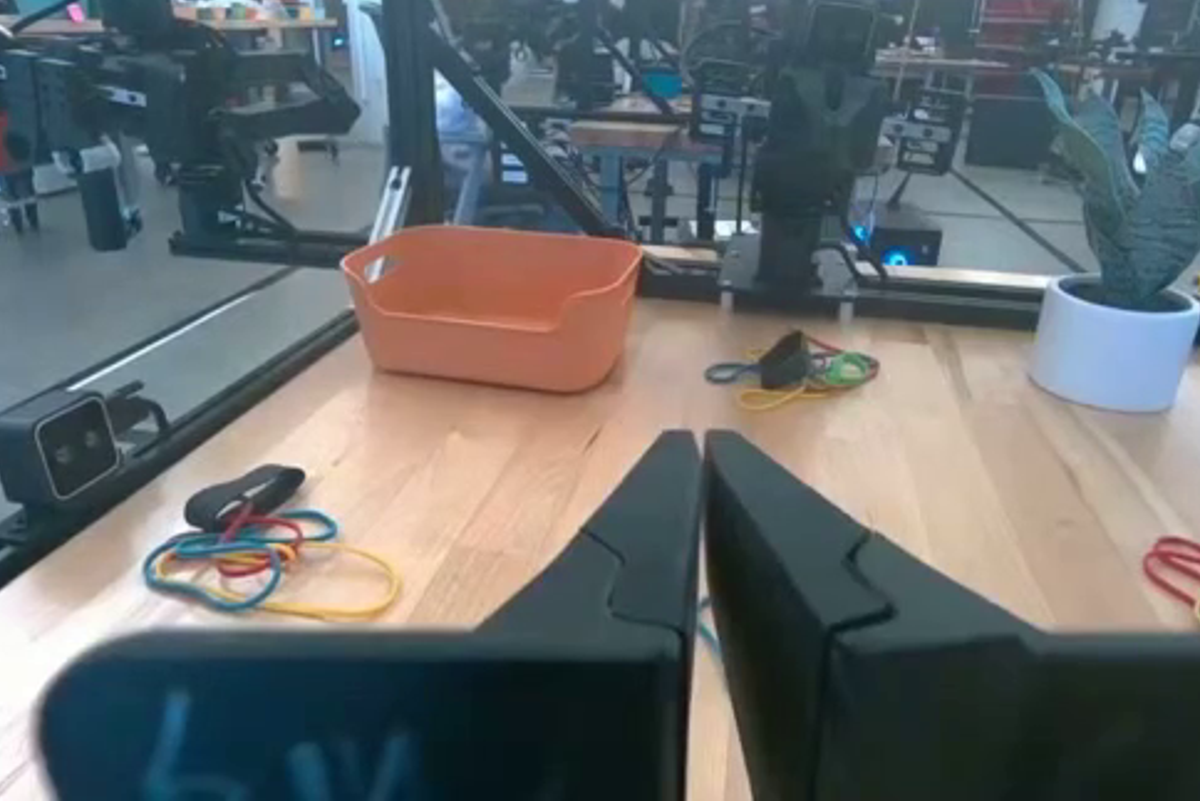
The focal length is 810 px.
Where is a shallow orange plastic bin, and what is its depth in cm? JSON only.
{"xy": [519, 288], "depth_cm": 67.4}
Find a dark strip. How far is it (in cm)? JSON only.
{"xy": [1010, 216], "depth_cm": 366.4}
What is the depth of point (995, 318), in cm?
72.5
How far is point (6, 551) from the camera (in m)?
0.377
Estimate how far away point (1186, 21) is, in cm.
381.6
